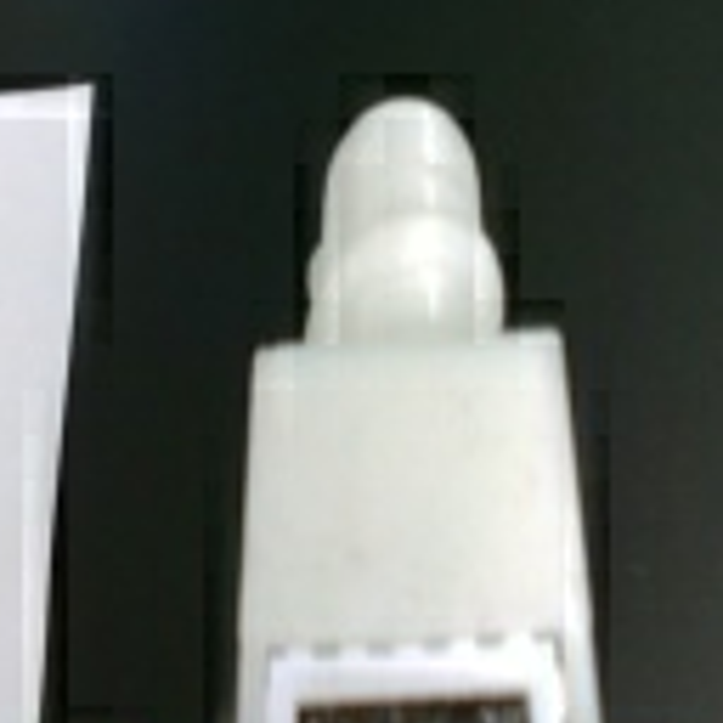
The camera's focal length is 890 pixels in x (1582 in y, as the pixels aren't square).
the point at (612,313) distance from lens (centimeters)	21.8
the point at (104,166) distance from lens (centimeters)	23.7
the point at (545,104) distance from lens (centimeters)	24.3
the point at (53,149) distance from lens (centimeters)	23.9
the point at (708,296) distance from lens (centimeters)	22.0
